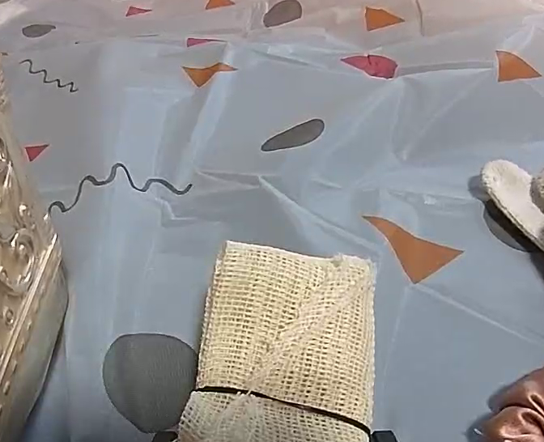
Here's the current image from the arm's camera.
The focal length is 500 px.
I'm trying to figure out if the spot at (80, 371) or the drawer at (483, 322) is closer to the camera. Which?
Not visible.
